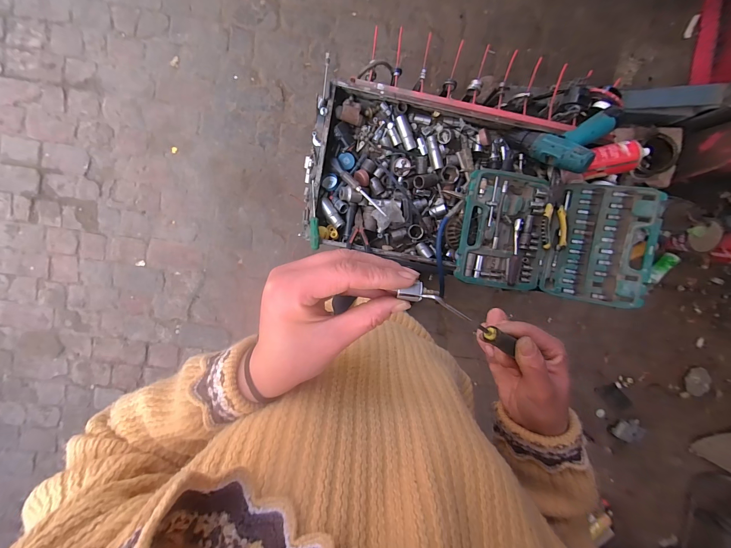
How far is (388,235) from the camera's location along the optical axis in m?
0.73

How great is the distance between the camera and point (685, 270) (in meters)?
1.31

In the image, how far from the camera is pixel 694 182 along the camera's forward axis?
45.35 inches

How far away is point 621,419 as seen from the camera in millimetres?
1556

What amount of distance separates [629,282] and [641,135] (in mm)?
954

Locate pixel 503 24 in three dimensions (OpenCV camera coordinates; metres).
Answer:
(0.554, -0.999, 1.233)

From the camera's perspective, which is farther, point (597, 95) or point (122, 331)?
point (122, 331)

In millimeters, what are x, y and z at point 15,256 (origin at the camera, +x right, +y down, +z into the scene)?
(-1527, -78, 1343)

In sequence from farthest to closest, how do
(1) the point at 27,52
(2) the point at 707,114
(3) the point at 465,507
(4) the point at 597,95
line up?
(1) the point at 27,52
(2) the point at 707,114
(4) the point at 597,95
(3) the point at 465,507

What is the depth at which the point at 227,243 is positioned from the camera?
136.5 cm

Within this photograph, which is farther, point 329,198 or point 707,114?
point 707,114

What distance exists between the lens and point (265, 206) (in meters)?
1.35

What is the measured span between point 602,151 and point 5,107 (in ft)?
6.96

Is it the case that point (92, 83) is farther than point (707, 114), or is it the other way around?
point (92, 83)

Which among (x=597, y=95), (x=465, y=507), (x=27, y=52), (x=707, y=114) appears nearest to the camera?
(x=465, y=507)

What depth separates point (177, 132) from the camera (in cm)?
131.7

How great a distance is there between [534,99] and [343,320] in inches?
34.56

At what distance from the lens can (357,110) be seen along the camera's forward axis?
664 mm

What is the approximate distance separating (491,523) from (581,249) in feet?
2.02

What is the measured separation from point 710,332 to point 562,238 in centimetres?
151.7

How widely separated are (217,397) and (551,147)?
0.70m

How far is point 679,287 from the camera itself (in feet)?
4.45

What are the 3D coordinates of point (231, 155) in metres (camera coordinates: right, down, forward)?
(-0.581, -0.513, 1.330)
